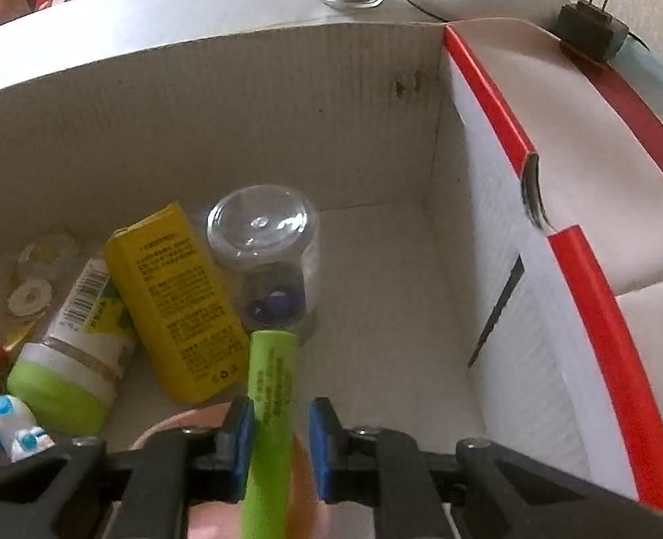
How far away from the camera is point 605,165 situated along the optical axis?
0.985 ft

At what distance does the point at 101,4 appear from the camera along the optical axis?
17.24 inches

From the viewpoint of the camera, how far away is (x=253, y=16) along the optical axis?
0.402m

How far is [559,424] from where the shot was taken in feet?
0.415

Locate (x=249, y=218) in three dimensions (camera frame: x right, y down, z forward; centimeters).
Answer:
(-3.0, -1.9, 18.0)

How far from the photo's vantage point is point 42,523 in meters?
0.053

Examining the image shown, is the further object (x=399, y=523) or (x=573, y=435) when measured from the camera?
(x=573, y=435)

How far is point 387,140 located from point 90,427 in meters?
0.185

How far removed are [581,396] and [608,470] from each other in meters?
0.021

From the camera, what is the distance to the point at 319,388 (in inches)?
8.26

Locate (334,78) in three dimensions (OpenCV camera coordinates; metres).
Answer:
(0.002, -0.083, 0.207)

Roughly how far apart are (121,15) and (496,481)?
506mm

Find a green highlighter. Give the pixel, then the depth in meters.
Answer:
(270,424), 0.135 meters

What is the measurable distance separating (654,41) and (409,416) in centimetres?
51.8

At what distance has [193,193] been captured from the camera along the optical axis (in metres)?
0.243

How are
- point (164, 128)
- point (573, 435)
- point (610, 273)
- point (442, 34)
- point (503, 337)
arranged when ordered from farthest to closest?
point (610, 273) → point (164, 128) → point (442, 34) → point (503, 337) → point (573, 435)

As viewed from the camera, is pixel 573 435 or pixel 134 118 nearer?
pixel 573 435

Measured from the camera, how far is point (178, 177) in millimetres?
234
